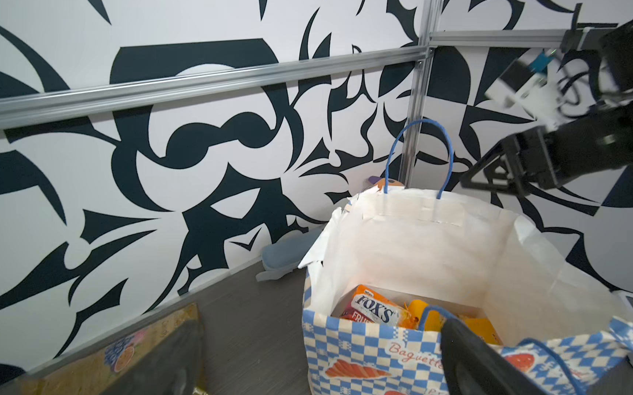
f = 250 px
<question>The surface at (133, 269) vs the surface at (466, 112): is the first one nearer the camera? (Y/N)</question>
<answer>Y</answer>
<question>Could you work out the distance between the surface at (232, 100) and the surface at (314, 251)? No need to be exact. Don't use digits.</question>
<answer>three hundred sixty millimetres</answer>
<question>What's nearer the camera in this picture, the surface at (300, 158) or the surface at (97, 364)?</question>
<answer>the surface at (97, 364)</answer>
